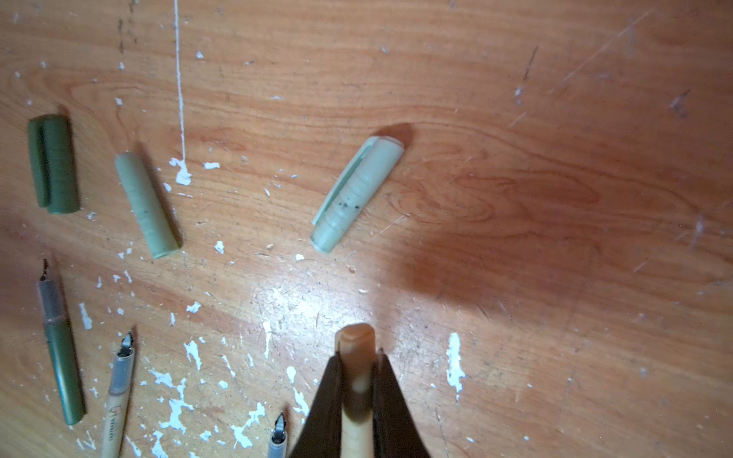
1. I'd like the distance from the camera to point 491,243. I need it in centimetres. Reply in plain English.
Looks like 11.3 centimeters.
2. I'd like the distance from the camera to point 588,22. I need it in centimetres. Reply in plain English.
Looks like 9.4 centimeters.
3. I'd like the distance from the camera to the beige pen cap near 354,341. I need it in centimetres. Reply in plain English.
Looks like 8.8 centimeters.
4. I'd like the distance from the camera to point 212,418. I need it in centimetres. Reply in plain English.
Looks like 17.2 centimeters.
